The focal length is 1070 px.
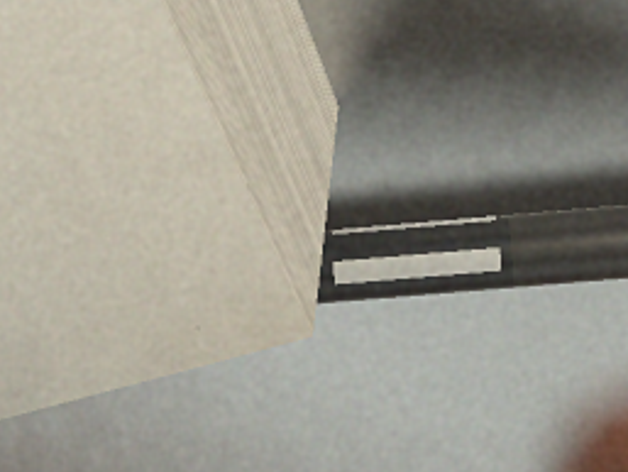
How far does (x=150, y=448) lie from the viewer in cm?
14.2

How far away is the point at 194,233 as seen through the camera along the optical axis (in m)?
0.076

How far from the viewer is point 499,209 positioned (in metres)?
0.120

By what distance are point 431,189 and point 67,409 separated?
5.6 centimetres

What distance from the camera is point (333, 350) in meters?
0.132

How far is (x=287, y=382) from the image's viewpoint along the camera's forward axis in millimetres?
135

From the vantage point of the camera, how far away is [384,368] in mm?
133

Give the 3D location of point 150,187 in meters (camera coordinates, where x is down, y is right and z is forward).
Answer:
(-0.003, -0.011, 0.074)

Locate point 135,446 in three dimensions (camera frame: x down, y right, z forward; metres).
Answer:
(0.027, -0.023, 0.142)

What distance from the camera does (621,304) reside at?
125 millimetres

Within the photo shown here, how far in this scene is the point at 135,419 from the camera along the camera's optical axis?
5.49 inches
